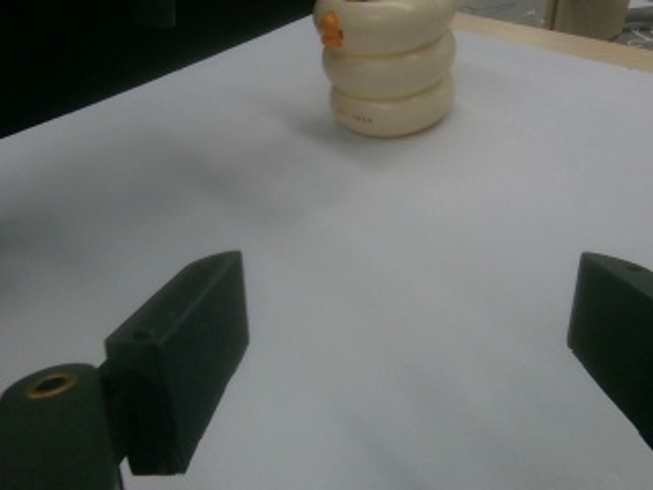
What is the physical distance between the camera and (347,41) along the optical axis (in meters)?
0.298

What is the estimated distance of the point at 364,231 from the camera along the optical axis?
277 millimetres

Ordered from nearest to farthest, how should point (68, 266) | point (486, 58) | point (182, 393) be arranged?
point (182, 393) → point (68, 266) → point (486, 58)

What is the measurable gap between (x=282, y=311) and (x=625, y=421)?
16.7 cm

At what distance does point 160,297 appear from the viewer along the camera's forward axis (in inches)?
3.25

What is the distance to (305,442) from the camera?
0.625 ft

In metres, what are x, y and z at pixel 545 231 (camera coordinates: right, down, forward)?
(0.128, -0.008, 0.249)

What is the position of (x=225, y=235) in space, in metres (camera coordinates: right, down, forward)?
(-0.065, -0.006, 0.297)

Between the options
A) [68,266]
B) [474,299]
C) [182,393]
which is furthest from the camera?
[68,266]

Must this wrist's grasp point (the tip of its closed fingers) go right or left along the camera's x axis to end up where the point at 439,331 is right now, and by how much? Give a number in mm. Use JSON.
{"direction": "right", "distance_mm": 37}

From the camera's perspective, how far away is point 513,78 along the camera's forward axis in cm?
38.4

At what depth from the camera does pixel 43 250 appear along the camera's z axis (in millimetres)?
320

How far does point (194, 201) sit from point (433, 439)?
235 mm

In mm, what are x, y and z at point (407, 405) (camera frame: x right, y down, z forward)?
(36, 71, 193)

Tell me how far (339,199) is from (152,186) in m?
0.152

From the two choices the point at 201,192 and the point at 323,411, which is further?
the point at 201,192

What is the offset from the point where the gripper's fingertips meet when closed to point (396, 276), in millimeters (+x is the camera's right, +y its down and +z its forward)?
(21, 11, 135)

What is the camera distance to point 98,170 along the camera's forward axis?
386 mm

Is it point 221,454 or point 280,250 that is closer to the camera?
point 221,454

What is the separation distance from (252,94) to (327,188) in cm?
18.1

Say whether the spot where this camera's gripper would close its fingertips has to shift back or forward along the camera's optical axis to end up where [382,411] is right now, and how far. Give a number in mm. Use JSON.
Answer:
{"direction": "forward", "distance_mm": 82}

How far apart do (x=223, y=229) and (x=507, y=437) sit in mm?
210

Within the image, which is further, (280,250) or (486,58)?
(486,58)

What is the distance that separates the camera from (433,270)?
0.244 meters

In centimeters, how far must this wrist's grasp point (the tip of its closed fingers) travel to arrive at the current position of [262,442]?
12.4

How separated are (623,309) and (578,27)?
1.747m

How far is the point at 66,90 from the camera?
1.729ft
